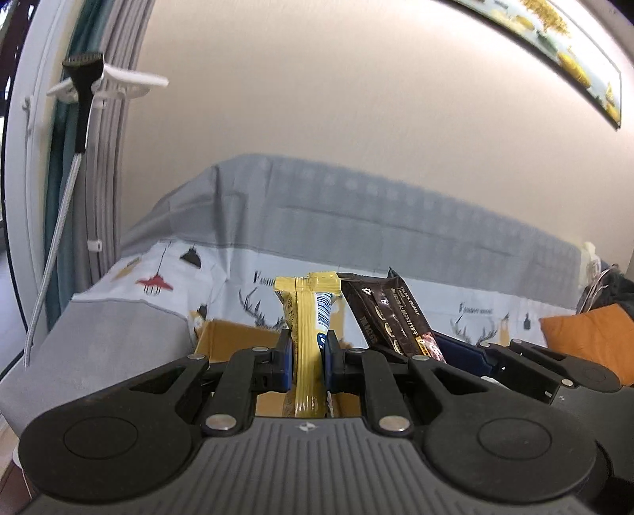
<question>How far from the camera would you say the brown packet is? Answer in a sentence. Don't guess: give missing if it isn't shown.</question>
<answer>I'd estimate 17.4 centimeters.</answer>
<question>i need the depth for the open cardboard box
Answer in a sentence. Don't guess: give missing if it isn't shown.</question>
<answer>Its depth is about 54.2 centimeters.</answer>
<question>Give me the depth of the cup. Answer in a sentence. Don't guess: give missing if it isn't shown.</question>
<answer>missing</answer>
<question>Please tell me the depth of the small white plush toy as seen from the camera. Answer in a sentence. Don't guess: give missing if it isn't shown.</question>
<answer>missing</answer>
<question>Guess how far the yellow snack packet is from the lens. Answer in a sentence. Don't guess: give missing if it isn't shown.</question>
<answer>The yellow snack packet sits about 14.4 centimeters away.</answer>
